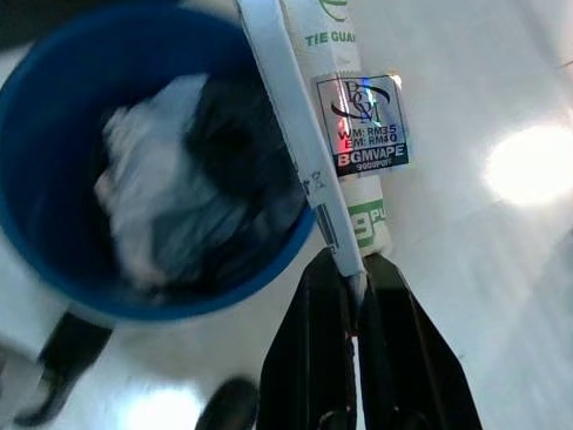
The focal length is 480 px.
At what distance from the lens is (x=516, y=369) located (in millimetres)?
712

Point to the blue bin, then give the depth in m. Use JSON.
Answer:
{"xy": [15, 147], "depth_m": 0.447}

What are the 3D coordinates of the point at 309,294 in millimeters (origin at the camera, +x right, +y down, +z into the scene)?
(4, 14, 85)

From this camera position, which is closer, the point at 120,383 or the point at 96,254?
the point at 96,254

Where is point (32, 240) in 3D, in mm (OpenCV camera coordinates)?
(-226, 22, 436)

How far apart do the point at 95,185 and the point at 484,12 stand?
67.1 centimetres

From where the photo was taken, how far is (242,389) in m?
0.662

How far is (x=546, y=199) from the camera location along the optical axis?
74.3 cm

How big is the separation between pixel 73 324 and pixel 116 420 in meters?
0.140

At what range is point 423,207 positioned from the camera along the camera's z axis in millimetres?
723

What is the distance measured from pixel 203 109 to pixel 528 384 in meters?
0.621

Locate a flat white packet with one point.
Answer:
[304,76]

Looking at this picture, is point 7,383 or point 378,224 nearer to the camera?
point 378,224

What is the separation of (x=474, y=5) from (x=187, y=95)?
53.6 centimetres

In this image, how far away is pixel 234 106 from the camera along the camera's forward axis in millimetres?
468

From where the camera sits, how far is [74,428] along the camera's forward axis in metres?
0.647

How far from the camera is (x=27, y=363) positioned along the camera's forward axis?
0.475 meters

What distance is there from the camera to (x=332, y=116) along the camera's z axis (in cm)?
10.5

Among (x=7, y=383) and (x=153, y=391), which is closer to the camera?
(x=7, y=383)
